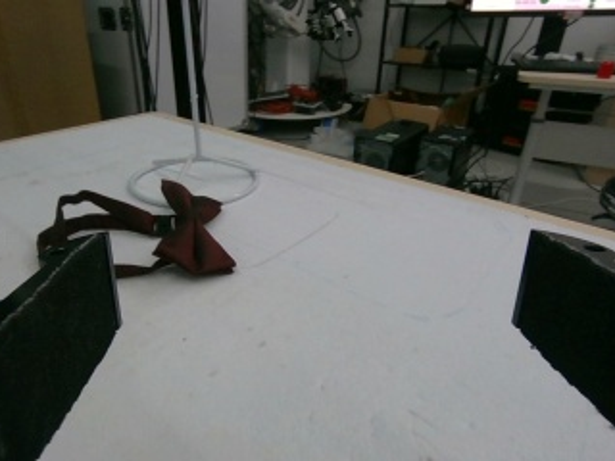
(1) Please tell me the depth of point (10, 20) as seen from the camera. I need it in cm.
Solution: 150.3cm.
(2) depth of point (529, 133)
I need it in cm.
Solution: 165.2cm.
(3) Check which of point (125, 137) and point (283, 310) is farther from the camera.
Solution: Point (125, 137).
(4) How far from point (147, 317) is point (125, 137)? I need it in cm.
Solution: 42.0cm.
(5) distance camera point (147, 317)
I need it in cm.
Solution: 24.5cm.
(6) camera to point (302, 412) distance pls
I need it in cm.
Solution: 19.0cm.
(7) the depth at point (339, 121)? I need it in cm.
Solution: 321.6cm.
